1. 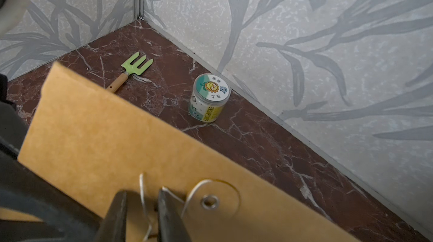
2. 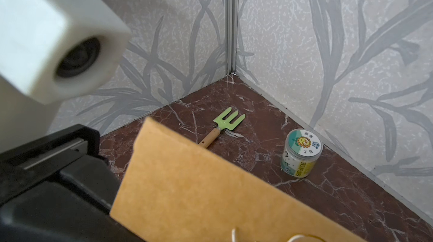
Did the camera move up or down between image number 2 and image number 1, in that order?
down
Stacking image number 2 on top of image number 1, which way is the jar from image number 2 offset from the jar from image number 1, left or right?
right
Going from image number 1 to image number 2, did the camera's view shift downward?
no
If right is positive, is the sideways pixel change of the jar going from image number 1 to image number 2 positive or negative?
positive
